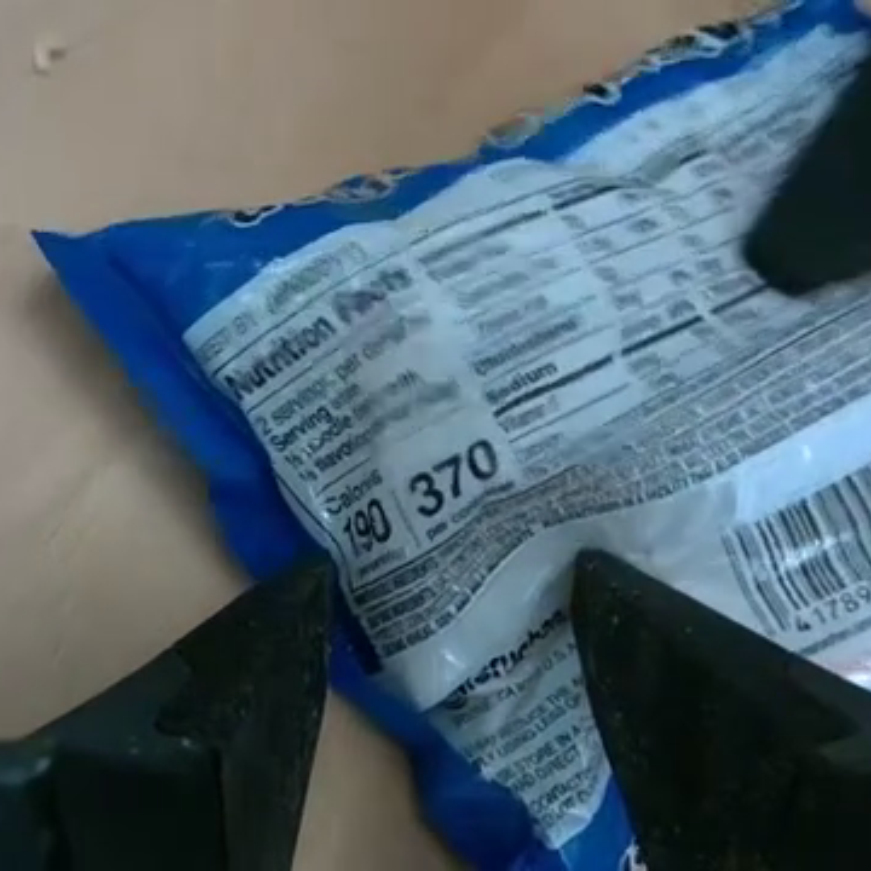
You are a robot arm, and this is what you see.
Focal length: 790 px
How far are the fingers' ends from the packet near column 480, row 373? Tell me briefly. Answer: The distance from the fingertips to the packet near column 480, row 373 is 2.9 cm.
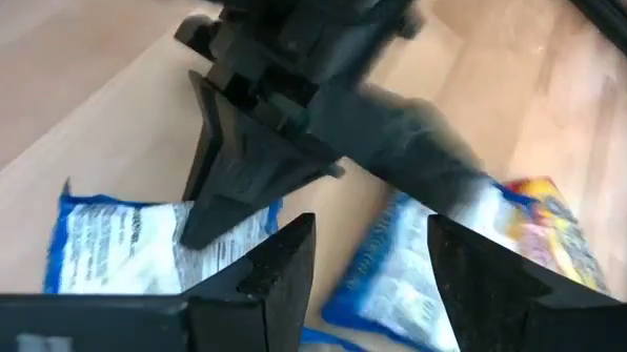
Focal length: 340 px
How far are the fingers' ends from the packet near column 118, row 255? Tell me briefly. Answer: The distance from the fingertips to the packet near column 118, row 255 is 12.6 cm.
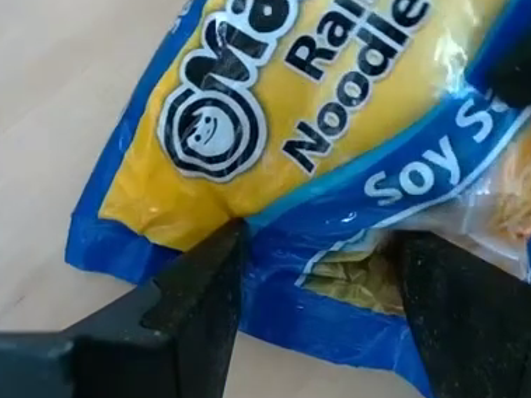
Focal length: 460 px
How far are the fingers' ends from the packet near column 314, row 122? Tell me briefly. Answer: The distance from the fingertips to the packet near column 314, row 122 is 3.5 cm.
